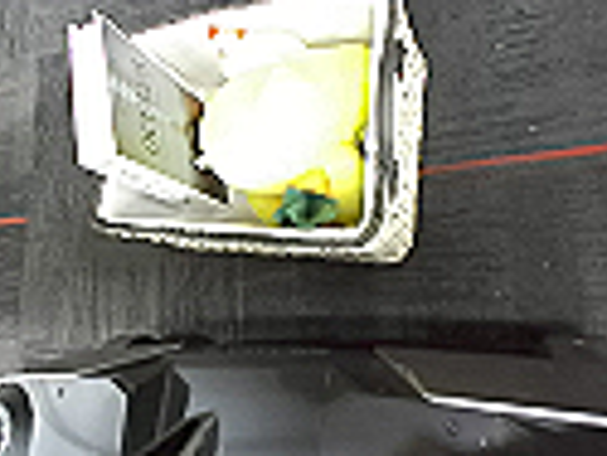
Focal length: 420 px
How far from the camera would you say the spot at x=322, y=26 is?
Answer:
50.3 centimeters
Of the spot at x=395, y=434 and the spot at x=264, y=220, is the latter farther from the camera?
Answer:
Yep
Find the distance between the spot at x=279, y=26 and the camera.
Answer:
51.3 centimeters
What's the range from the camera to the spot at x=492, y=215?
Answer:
52.3 centimeters
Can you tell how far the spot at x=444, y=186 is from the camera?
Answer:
55.1 centimeters
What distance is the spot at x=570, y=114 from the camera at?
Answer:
50.5 centimeters
